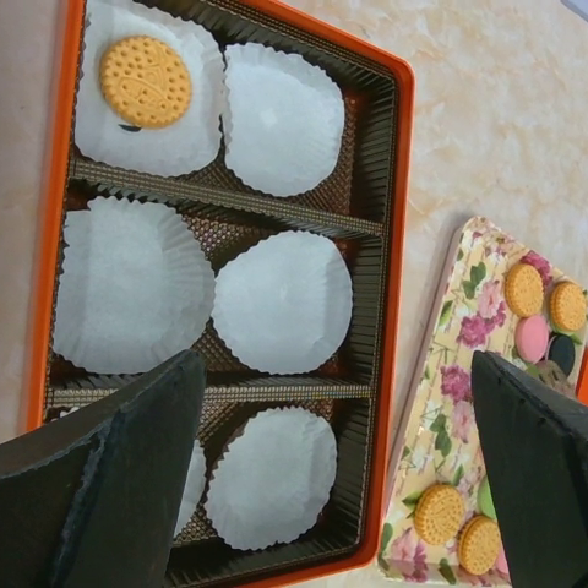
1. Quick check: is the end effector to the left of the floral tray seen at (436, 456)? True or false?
True
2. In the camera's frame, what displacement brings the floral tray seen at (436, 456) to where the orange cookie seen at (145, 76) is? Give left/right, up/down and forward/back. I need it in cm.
left 18.7, up 25.2, back 15.1
